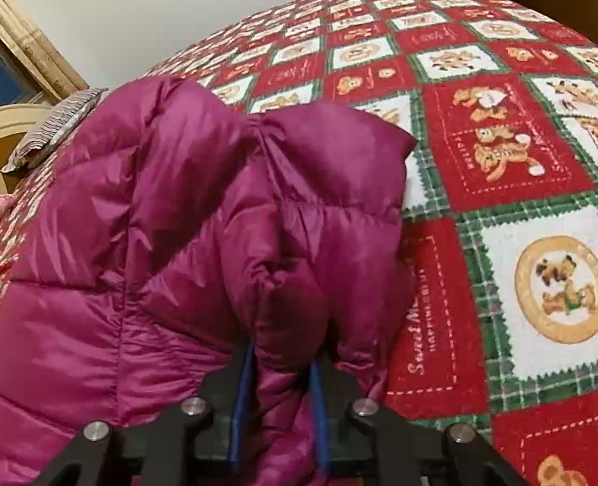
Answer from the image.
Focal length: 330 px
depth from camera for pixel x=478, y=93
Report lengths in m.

0.210 m.

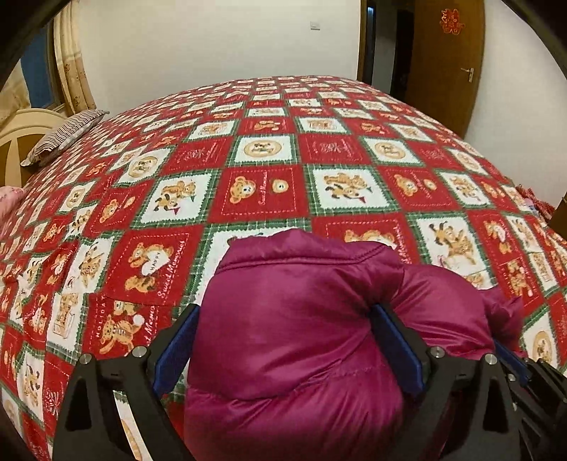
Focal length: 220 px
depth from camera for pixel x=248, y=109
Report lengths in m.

0.407 m.

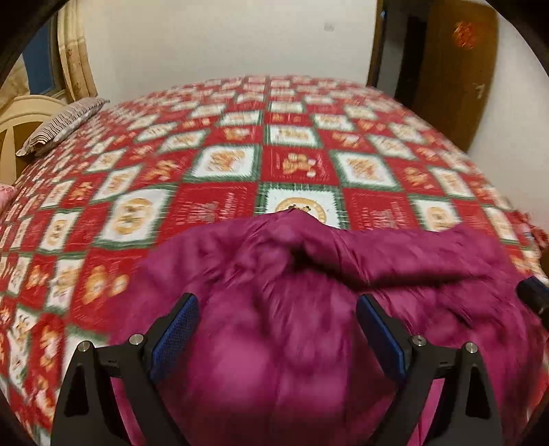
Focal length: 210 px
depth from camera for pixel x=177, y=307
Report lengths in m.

0.091 m.

